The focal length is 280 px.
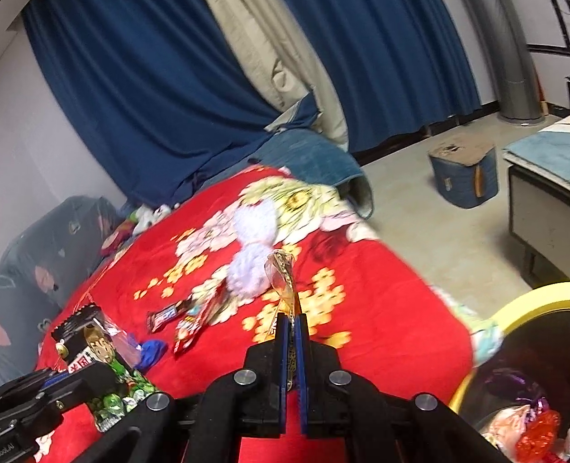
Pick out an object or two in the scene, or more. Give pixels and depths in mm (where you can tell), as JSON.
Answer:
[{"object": "yellow-rimmed trash bin", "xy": [564, 294]}, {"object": "small stool", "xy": [463, 174], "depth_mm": 970}, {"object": "grey sofa", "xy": [35, 255]}]

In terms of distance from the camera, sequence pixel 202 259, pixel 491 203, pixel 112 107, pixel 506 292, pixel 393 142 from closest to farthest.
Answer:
pixel 202 259, pixel 506 292, pixel 491 203, pixel 112 107, pixel 393 142

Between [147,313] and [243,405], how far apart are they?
0.362 m

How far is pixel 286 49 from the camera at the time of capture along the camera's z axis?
137.4 cm

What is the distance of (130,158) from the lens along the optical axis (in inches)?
59.15

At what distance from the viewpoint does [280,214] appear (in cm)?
38.9

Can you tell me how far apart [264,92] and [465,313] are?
1607mm

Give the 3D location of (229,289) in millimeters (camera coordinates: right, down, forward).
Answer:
(-62, 64, 298)

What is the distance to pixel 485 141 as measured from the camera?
97.4cm

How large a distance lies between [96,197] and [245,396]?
2.200 m

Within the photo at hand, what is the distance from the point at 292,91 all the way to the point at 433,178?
3.057 ft

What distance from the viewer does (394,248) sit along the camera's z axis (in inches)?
43.18

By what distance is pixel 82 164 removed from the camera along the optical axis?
5.238 feet

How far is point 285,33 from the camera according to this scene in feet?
4.343

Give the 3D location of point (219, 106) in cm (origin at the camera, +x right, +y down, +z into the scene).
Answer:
(-40.9, -79.3, 158.6)

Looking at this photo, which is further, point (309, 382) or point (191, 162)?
point (191, 162)

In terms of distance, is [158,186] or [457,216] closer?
[457,216]

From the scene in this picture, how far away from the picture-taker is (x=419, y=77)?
5.058ft
